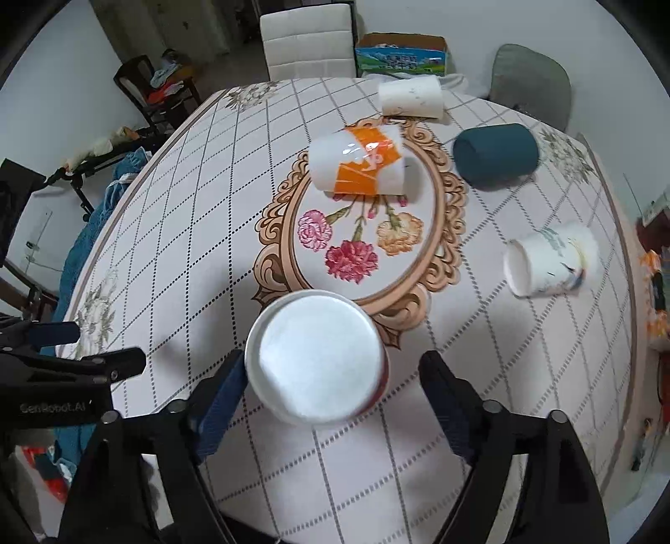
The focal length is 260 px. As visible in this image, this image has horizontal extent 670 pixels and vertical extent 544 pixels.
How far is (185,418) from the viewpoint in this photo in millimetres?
63

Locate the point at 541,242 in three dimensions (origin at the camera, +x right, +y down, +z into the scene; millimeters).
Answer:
(223, -44, 206)

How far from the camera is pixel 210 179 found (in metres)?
0.360

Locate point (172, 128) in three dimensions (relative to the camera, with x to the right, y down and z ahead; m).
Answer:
(-1.477, -1.439, 1.722)

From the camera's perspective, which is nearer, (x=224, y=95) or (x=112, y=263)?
(x=112, y=263)

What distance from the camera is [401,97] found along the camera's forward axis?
0.304 m

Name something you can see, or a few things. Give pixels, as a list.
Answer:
- red ribbed paper cup (316,356)

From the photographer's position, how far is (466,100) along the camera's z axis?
382mm

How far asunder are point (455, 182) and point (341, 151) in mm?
169

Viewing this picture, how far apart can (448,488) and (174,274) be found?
409mm

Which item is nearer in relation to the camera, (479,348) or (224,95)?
(479,348)

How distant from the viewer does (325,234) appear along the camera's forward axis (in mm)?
296

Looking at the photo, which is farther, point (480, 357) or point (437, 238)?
point (437, 238)

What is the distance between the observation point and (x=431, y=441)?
0.656ft

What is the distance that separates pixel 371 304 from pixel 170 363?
9.58 inches

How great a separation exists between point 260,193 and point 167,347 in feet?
0.778

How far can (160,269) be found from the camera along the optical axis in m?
0.304

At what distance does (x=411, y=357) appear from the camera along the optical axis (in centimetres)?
23.6
